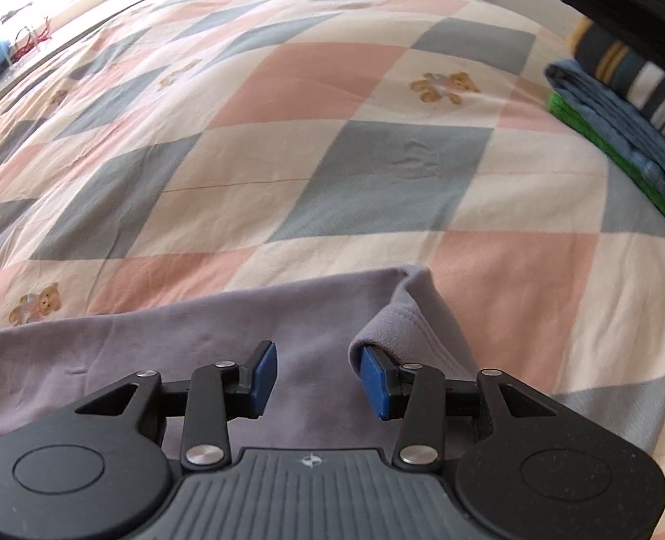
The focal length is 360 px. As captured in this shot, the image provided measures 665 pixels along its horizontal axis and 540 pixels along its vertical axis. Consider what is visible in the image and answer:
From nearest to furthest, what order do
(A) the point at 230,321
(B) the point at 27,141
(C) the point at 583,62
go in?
1. (A) the point at 230,321
2. (C) the point at 583,62
3. (B) the point at 27,141

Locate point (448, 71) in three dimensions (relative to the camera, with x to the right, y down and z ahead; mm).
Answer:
(132, -221, 344)

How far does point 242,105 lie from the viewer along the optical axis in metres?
0.325

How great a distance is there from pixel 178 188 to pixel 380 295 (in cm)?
21.9

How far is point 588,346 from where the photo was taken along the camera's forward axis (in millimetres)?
206

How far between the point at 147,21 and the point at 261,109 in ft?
2.135

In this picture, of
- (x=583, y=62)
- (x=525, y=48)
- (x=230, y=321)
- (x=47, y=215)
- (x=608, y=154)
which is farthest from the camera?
(x=525, y=48)

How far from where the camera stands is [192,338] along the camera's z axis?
22.7 centimetres

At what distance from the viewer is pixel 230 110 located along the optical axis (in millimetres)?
324

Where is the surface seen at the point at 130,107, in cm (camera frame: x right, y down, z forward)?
(-29.4, -24.0, 42.9)

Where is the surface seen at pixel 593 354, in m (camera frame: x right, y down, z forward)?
(0.188, 0.060, 0.203)

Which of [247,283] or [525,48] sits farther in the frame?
[525,48]

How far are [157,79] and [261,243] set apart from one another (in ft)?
1.274

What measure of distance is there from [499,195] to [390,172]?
3.71 inches

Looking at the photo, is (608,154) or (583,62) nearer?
(583,62)

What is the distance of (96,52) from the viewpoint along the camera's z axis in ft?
2.000

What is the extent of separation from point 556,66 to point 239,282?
38.8cm

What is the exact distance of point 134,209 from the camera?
0.307 meters

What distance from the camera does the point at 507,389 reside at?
0.083 m

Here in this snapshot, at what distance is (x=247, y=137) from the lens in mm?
314

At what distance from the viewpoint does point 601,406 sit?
7.27 inches

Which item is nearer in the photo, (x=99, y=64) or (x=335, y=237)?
(x=335, y=237)

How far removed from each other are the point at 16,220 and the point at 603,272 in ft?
2.208
